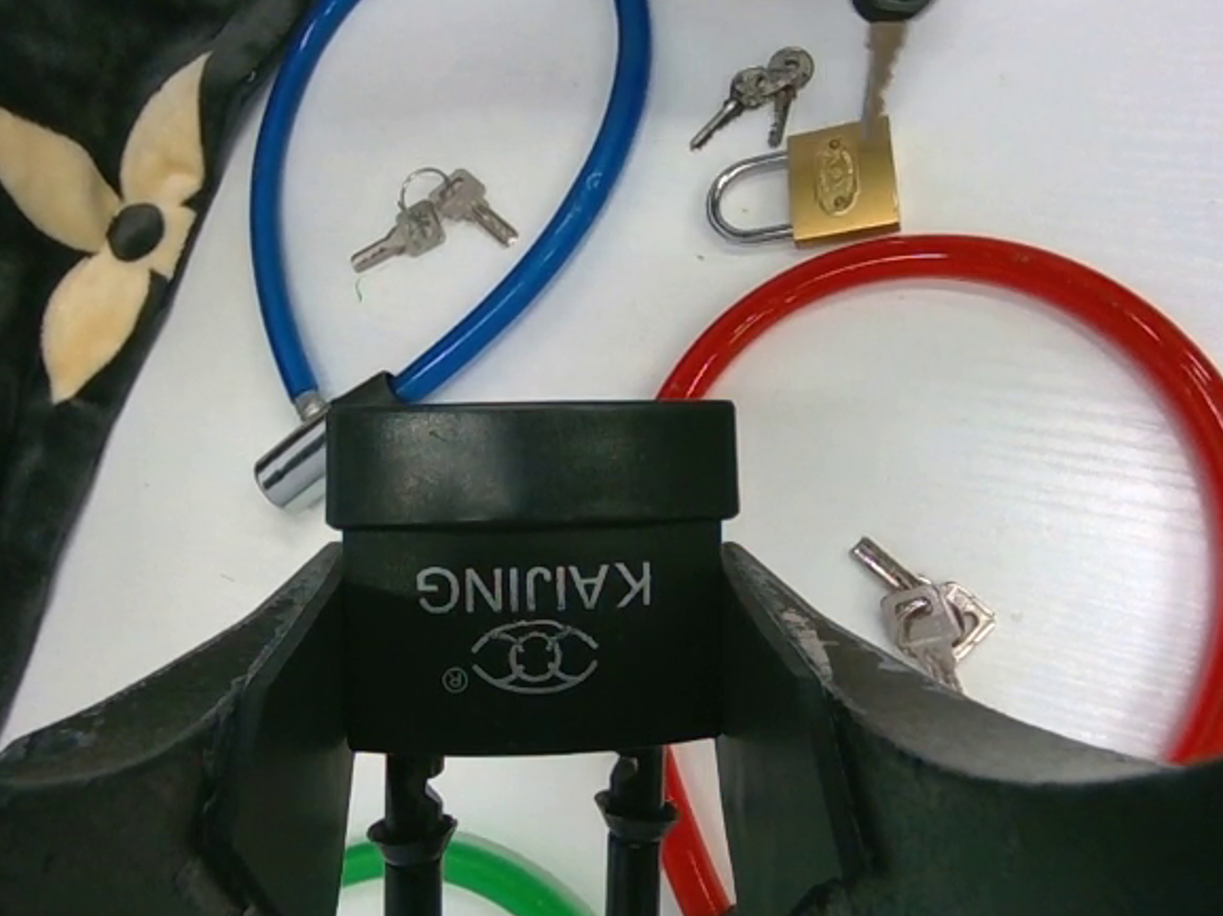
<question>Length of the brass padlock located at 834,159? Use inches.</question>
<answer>I'd say 2.3 inches.</answer>
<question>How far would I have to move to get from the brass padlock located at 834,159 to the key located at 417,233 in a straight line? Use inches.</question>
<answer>Around 6.0 inches.</answer>
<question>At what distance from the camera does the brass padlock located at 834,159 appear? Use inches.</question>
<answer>Maybe 10.9 inches.</answer>
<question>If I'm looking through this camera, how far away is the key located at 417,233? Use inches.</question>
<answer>Depth: 13.6 inches.</answer>
